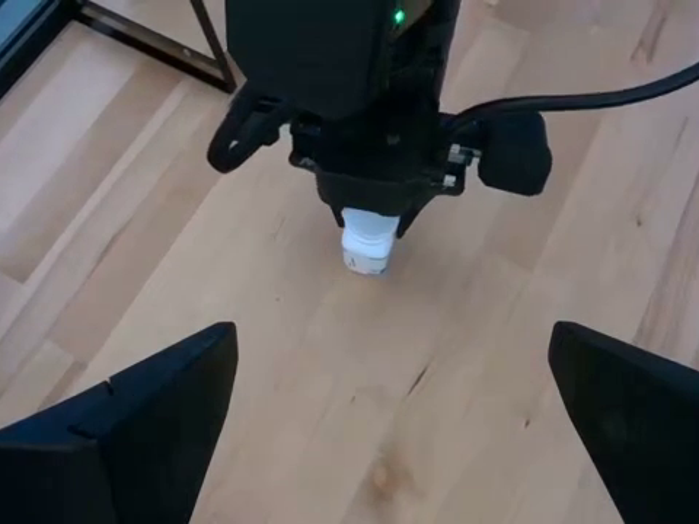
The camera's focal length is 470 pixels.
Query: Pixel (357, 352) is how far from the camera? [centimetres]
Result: Around 38.2 cm
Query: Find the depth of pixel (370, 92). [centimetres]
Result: Around 16.6 cm
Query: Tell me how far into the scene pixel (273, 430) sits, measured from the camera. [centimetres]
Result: Around 36.5 cm
